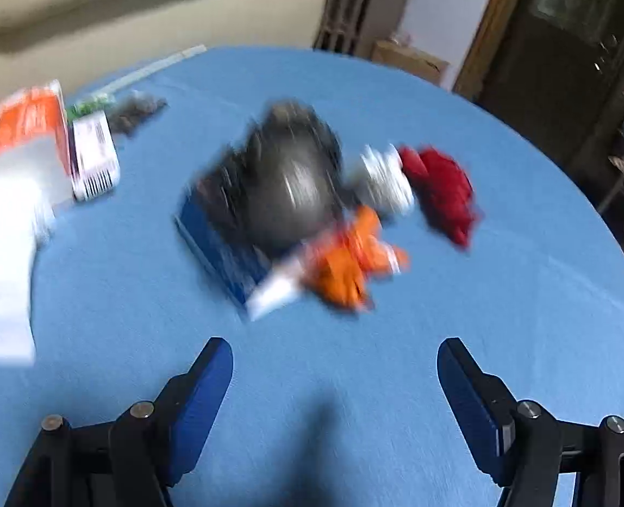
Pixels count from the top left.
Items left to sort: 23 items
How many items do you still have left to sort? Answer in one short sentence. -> I have 23 items left to sort.
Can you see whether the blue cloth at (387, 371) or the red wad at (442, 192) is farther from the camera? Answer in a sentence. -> Between the blue cloth at (387, 371) and the red wad at (442, 192), the more distant from the lens is the red wad.
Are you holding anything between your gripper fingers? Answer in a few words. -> No, nothing is held.
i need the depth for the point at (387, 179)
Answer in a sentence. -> From the viewpoint of this photo, the point at (387, 179) is 26.6 cm away.
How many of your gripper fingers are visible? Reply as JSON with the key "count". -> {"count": 2}
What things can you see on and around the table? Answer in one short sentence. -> I can see a dark crumpled bag, orange, red and silvery-white crumpled items, a dark blue item, and some packaging with a barcode on a blue table, with a cardboard box behind.
